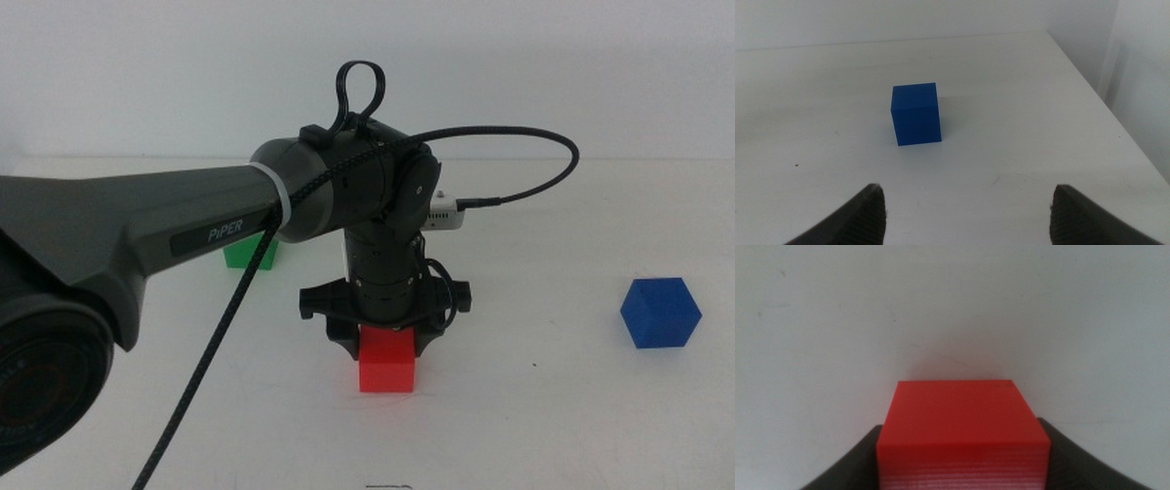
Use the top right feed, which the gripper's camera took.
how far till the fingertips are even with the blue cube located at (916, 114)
About 21.2cm along the axis.
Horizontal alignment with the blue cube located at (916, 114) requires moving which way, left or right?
Left, judging by the image.
